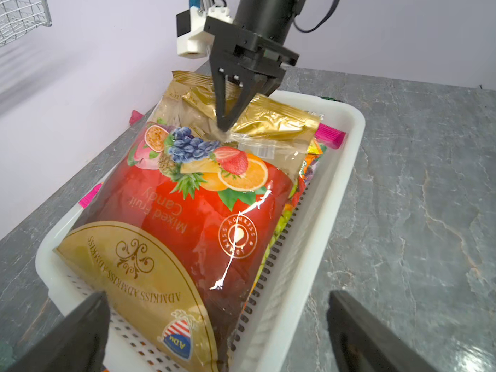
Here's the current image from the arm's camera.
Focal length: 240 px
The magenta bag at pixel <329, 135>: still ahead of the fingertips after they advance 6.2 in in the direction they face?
yes

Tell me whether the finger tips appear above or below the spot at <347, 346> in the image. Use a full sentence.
The finger tips appear above the spot at <347, 346> in the image.

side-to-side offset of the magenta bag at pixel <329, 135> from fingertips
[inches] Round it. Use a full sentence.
To line the gripper up with the magenta bag at pixel <329, 135>, it needs to move 6 in to the right.

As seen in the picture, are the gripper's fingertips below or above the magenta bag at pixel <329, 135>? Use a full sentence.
In the picture, the gripper's fingertips are below the magenta bag at pixel <329, 135>.

